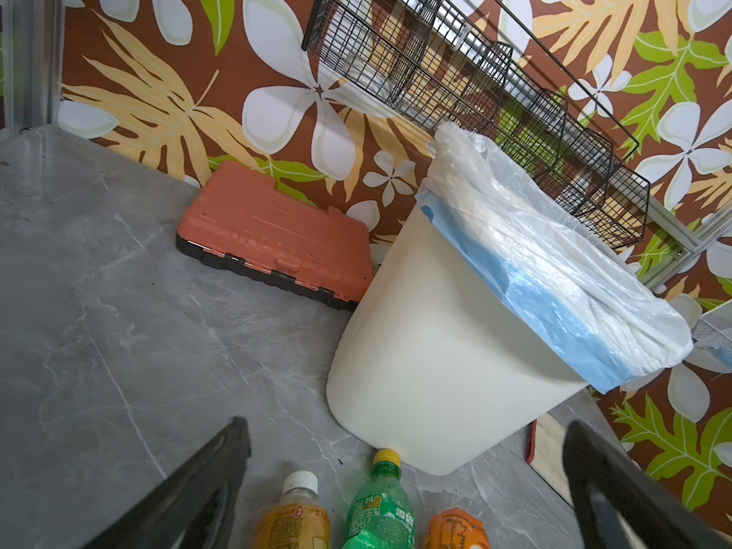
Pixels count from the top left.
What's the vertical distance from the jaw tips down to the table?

25.1 cm

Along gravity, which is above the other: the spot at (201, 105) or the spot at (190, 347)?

the spot at (201, 105)

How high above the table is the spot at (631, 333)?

28.2 cm

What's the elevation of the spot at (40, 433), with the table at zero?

0.0 cm

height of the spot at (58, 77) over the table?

5.3 cm

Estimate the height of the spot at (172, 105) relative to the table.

8.7 cm

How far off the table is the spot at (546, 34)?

45.7 cm

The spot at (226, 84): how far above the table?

15.3 cm

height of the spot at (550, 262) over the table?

28.8 cm

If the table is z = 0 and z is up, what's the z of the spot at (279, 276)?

2.8 cm

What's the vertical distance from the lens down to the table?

33.0 cm

